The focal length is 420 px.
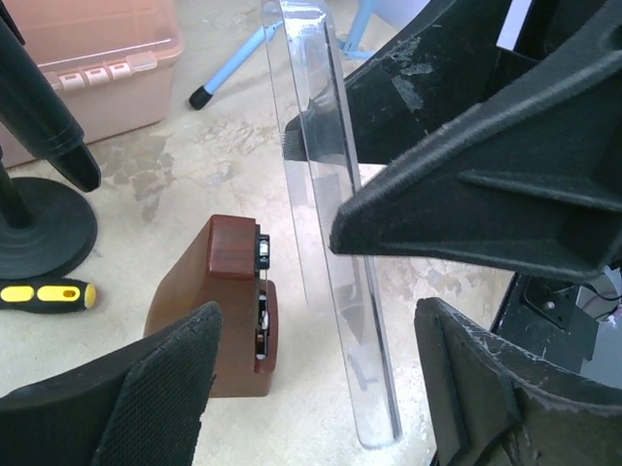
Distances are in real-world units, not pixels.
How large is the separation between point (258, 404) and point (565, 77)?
0.356 metres

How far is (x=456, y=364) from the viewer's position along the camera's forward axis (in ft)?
0.319

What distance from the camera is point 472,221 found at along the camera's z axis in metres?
0.111

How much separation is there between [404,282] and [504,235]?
1.219 feet

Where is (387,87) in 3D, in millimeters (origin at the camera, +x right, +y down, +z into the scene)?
(28, -53, 151)

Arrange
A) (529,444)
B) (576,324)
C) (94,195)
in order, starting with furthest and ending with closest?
(576,324), (94,195), (529,444)

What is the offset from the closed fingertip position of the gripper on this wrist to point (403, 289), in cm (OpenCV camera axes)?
(10.3, 3.9, 32.6)

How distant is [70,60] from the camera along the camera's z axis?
14.06 inches

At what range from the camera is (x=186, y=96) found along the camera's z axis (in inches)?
20.91

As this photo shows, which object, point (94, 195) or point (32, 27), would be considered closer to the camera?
point (32, 27)

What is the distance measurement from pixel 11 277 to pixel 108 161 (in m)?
0.150

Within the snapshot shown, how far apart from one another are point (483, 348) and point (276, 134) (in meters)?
0.480

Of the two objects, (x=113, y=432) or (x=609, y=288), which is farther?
(x=609, y=288)

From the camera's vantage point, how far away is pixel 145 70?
0.392 metres

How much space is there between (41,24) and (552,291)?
59.1 cm

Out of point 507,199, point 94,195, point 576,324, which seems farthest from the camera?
point 576,324

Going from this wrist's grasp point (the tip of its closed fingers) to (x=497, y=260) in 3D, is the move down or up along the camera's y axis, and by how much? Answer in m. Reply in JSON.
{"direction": "up", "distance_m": 0.019}

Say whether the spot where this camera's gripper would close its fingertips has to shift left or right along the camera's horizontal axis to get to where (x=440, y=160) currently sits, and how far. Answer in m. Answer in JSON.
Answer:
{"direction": "right", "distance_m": 0.026}

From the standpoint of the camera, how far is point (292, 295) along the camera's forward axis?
43.4 centimetres

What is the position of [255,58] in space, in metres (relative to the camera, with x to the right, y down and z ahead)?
(-0.078, -0.247, 0.601)

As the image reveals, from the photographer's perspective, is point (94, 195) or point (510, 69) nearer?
point (510, 69)

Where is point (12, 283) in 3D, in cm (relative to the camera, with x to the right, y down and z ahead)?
(-23.8, 4.1, 35.1)

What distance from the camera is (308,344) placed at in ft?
1.352

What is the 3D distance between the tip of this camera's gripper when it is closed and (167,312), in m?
0.167

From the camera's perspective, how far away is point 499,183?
0.337 feet

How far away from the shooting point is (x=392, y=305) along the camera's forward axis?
45.9cm

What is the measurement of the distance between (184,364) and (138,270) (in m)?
0.322
